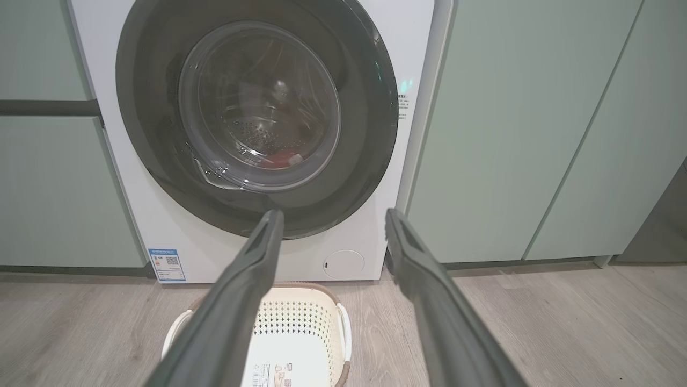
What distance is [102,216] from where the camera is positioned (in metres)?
0.570

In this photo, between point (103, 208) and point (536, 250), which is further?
point (536, 250)

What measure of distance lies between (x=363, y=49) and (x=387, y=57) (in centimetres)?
4.4

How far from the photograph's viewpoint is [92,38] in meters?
0.403

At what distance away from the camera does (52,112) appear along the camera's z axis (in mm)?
454

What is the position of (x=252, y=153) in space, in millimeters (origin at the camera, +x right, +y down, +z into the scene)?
(-192, -72, 558)

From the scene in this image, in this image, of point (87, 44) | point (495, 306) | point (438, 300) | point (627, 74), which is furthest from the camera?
point (495, 306)

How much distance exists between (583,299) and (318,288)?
84.3 cm

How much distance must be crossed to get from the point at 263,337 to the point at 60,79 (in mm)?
634

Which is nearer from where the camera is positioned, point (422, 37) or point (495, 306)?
point (422, 37)

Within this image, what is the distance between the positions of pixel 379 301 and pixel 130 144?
2.258 feet

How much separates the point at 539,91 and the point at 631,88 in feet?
0.855

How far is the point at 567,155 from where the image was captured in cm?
63.2

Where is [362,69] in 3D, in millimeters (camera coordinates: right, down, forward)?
(34, -202, 447)

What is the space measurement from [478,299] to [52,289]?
1.210 m

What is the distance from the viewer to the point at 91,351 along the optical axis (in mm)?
545

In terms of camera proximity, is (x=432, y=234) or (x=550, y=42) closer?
(x=550, y=42)

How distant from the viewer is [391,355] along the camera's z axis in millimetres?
587

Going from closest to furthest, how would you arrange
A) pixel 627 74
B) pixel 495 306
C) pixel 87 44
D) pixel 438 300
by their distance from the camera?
pixel 438 300 → pixel 87 44 → pixel 627 74 → pixel 495 306

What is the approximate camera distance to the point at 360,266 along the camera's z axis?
71.9cm

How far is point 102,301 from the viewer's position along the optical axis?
0.662m

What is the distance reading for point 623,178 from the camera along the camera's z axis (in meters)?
0.697

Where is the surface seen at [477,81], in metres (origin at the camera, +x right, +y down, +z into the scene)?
(0.269, -0.210, 0.515)
